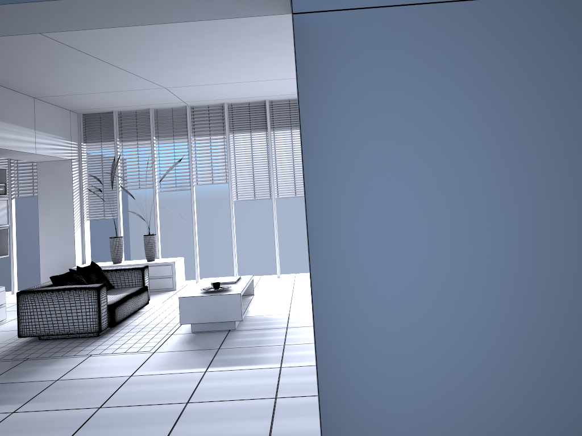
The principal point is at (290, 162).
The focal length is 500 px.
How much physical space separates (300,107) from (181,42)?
3339mm

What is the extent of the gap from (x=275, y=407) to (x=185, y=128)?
6.21 meters

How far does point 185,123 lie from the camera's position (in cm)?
900

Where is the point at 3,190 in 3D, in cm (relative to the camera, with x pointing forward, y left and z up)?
(701, 402, -39)

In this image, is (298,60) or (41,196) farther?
(41,196)

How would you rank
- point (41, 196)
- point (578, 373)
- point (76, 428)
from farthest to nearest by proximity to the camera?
point (41, 196) → point (76, 428) → point (578, 373)

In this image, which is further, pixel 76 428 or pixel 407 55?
pixel 76 428

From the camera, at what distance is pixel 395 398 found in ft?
7.44

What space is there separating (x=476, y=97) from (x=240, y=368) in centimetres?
289

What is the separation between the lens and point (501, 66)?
235 cm

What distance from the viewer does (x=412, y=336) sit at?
89.9 inches

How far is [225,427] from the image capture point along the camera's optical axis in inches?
118

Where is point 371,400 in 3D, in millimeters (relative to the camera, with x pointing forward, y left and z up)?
(2270, -367, -1081)

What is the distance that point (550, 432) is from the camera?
7.33ft

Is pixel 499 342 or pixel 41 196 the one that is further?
pixel 41 196

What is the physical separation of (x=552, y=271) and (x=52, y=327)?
486 centimetres

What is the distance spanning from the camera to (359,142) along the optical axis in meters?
2.35

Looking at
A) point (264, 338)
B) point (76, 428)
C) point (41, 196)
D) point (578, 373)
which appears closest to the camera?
point (578, 373)

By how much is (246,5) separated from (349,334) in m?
1.57

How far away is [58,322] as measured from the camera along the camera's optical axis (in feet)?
17.1

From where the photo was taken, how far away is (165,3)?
2.18 metres

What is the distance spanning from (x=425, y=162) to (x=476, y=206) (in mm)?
307

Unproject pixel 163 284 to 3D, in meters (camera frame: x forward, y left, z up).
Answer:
(7.90, 2.00, -1.93)
